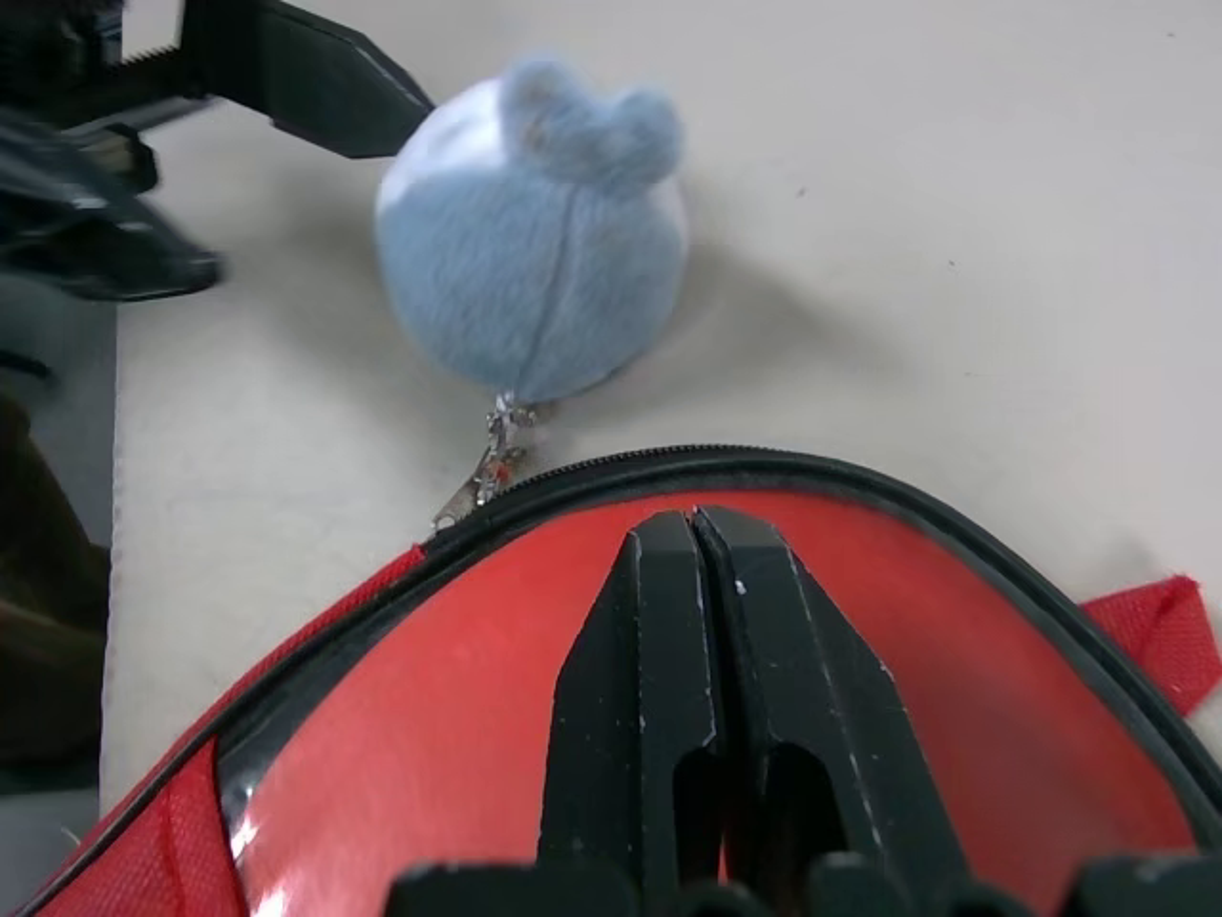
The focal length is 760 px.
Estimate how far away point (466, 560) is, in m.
0.153
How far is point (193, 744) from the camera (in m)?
0.140
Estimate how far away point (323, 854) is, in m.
0.125
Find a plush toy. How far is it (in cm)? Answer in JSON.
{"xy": [531, 234], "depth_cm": 15.2}
